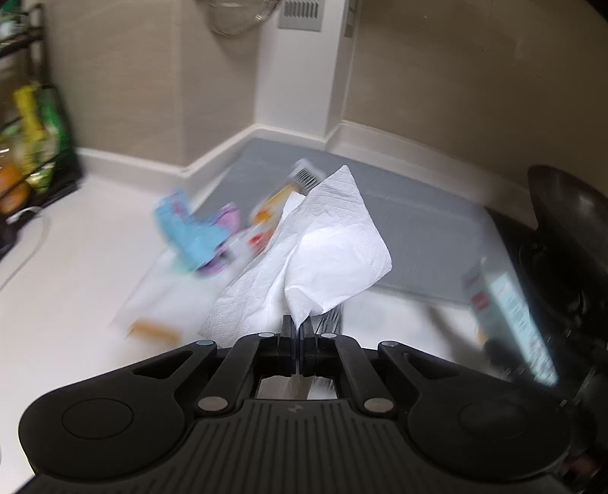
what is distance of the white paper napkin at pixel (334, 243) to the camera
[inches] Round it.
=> 6 in
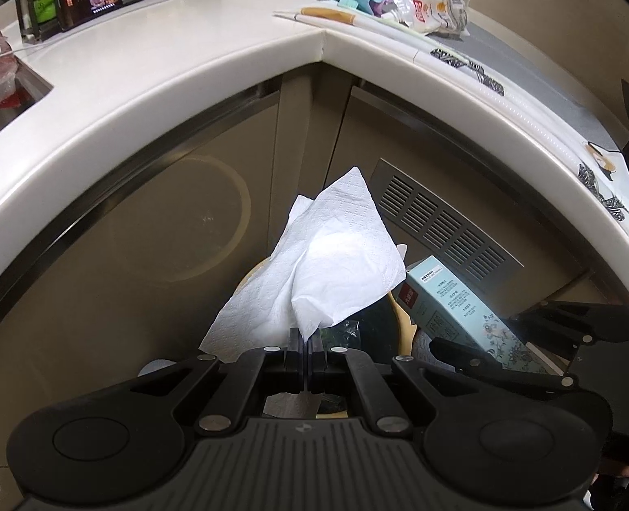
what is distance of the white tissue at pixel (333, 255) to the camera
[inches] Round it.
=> 6 in
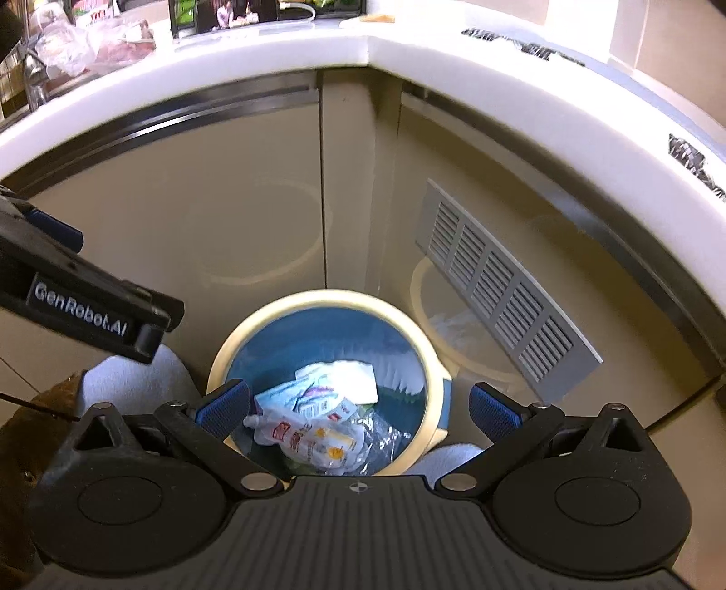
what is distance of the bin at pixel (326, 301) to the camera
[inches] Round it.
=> 16 in
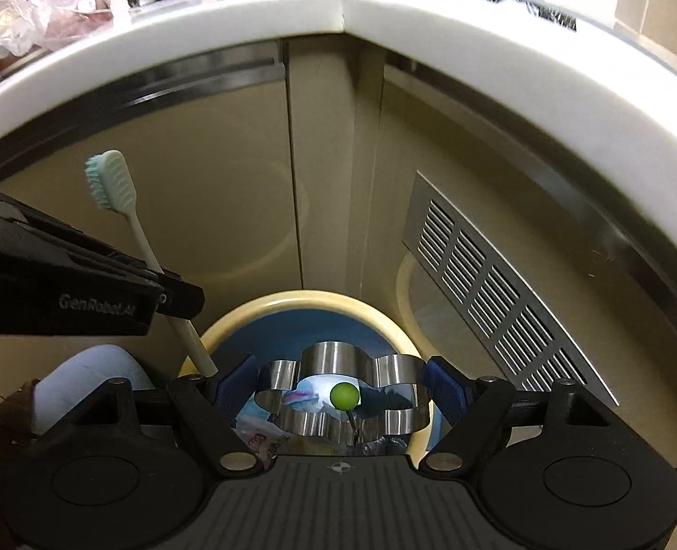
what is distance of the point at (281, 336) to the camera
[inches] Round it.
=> 16 in
